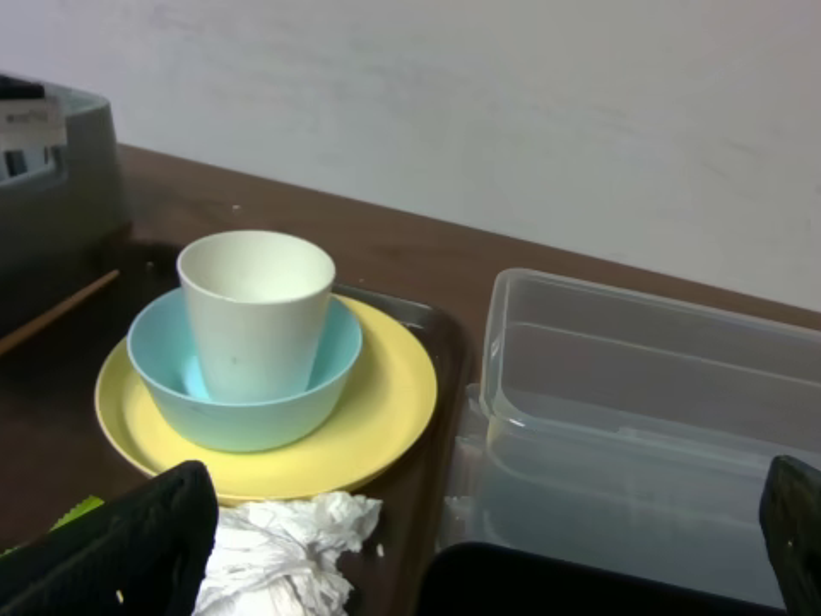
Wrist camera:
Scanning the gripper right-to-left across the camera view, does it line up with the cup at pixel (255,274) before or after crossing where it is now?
After
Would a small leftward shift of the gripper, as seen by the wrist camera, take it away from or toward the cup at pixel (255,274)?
Toward
